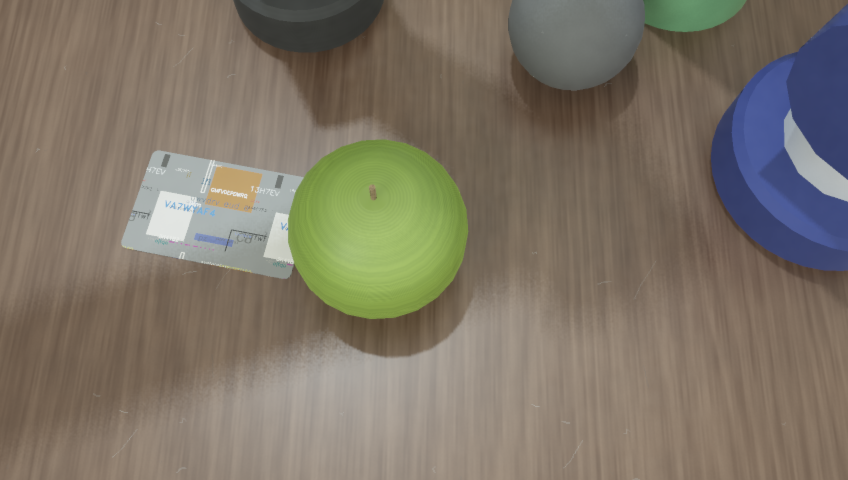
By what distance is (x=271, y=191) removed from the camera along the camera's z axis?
0.375m

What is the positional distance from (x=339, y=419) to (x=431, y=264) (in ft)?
0.297

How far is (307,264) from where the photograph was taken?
12.07 inches

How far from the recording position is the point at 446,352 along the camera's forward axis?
0.349 m

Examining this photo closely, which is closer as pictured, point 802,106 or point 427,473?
point 802,106

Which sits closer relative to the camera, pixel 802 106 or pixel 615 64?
pixel 802 106

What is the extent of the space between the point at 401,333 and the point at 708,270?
0.502ft

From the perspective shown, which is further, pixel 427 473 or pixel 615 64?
pixel 615 64

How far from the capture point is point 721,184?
36.8cm

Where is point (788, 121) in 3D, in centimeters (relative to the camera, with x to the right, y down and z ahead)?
(17.0, -5.5, 34.6)

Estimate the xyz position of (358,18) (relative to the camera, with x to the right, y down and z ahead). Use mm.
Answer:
(-34, -116, 389)

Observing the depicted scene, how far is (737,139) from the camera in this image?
0.351 metres

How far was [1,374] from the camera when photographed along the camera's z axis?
34.5cm

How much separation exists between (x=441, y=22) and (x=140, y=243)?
19.7cm

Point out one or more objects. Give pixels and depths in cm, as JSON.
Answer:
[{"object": "card", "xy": [214, 214], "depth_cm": 37.1}]

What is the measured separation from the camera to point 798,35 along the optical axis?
1.340 feet

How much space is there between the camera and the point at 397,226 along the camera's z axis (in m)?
0.294

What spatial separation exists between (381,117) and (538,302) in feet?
0.415
